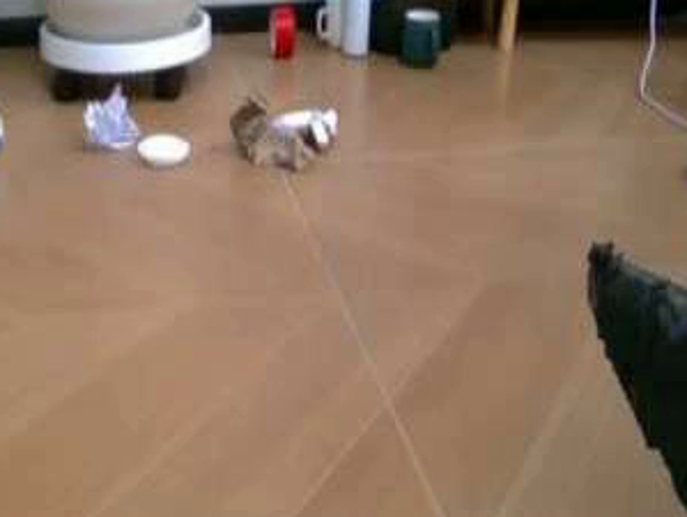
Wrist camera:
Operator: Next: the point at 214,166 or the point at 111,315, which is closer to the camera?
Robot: point at 111,315
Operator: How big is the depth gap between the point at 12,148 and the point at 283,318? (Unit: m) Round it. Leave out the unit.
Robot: 0.4
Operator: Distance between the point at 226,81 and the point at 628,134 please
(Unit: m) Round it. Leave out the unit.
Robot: 0.8
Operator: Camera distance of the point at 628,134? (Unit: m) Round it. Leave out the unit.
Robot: 1.5
